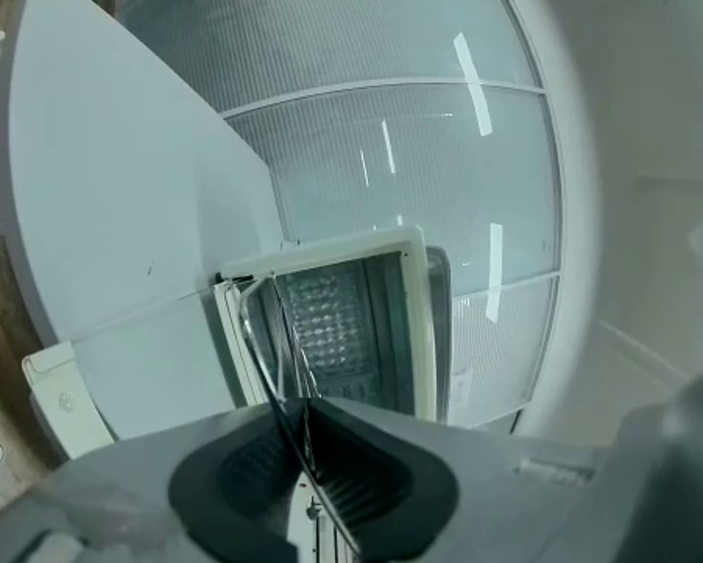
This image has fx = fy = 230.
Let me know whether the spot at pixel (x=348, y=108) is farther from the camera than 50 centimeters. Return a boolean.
true

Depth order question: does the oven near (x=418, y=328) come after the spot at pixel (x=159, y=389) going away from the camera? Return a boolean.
true

